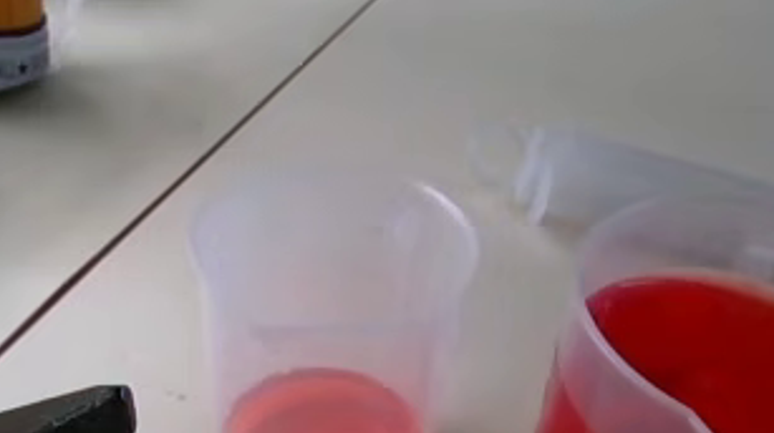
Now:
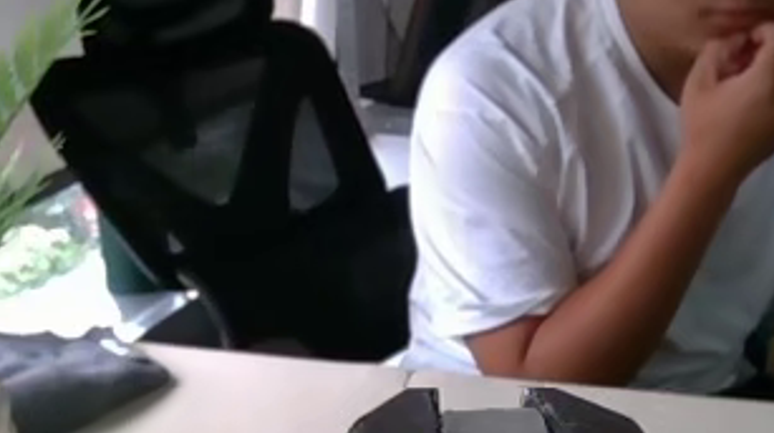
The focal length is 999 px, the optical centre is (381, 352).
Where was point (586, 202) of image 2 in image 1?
out of view
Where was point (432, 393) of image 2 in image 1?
moved
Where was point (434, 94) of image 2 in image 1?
out of view
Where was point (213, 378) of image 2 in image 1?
out of view
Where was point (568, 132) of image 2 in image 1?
out of view
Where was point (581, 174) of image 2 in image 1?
out of view
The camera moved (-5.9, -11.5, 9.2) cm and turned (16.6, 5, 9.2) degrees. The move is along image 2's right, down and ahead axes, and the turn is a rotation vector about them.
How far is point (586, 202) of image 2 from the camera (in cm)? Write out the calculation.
Same point in image 1: out of view, so can't triangulate
Estimated depth ≈ 86.8 cm
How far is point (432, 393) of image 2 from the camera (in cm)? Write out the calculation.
Same point in image 1: it moved, so can't triangulate
Estimated depth ≈ 9.8 cm
